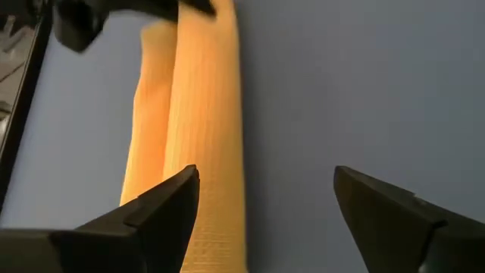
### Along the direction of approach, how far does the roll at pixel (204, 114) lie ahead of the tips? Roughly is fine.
7 centimetres ahead.

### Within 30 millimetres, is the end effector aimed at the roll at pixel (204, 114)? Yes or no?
no

